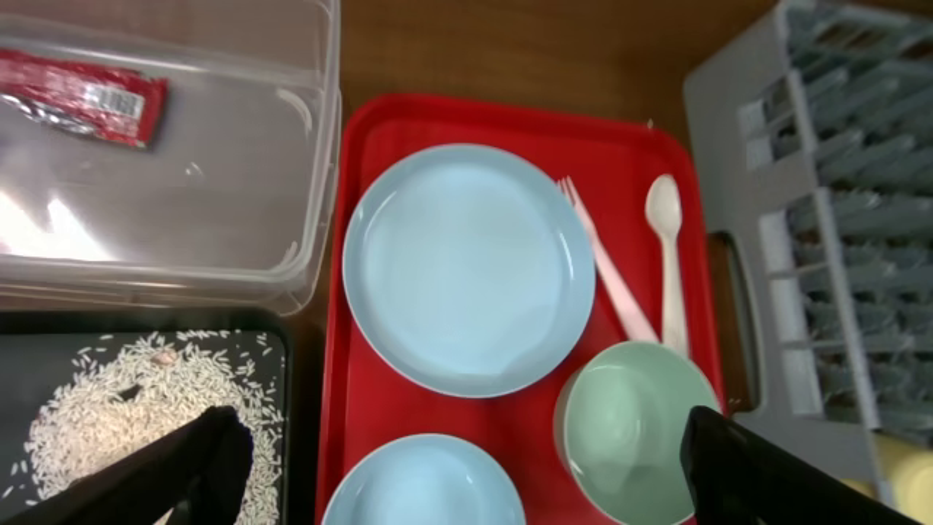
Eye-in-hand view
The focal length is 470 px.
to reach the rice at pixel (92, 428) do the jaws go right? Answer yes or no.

no

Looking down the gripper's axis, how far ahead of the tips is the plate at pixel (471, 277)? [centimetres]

24.3 centimetres along the approach axis.

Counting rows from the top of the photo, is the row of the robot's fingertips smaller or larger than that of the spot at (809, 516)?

The row number is smaller for the robot's fingertips.

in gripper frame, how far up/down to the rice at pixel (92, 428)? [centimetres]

It's 13.8 centimetres down in the gripper's frame.

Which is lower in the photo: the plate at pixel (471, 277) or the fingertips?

The fingertips are lower in the photo.

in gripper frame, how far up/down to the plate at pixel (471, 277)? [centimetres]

It's 9.3 centimetres down in the gripper's frame.

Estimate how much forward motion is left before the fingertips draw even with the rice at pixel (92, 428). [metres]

Around 0.135 metres to go.

